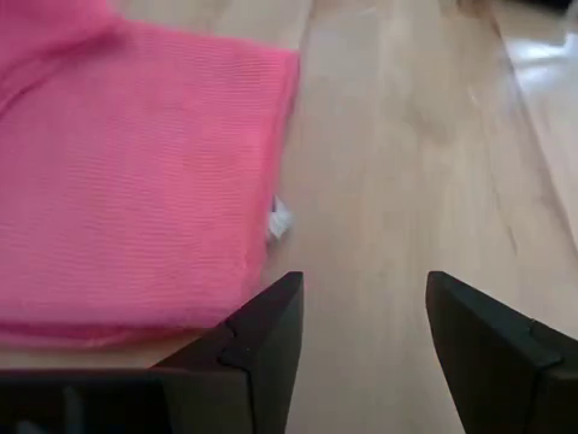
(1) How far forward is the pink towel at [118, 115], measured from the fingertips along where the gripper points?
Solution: 5 centimetres
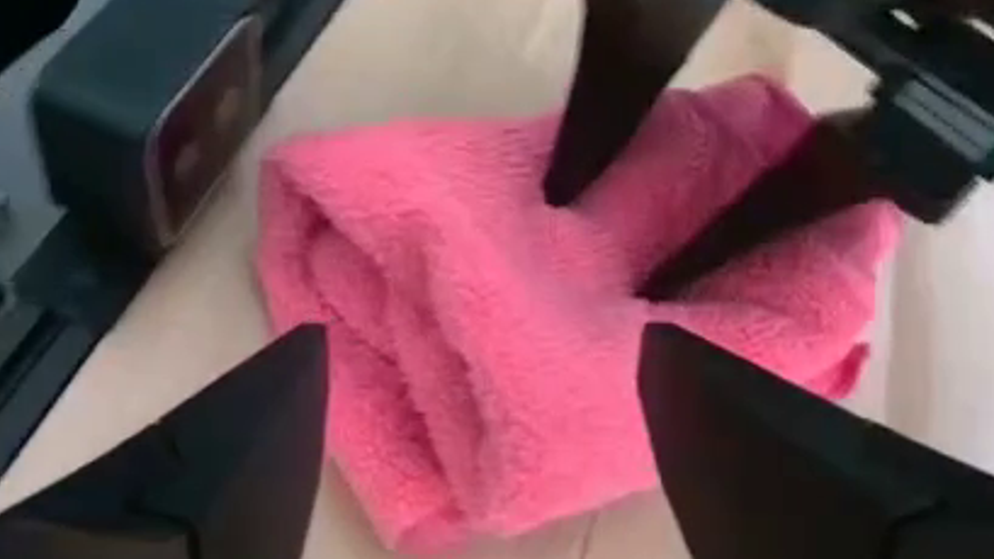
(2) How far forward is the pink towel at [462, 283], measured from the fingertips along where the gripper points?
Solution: 6 centimetres
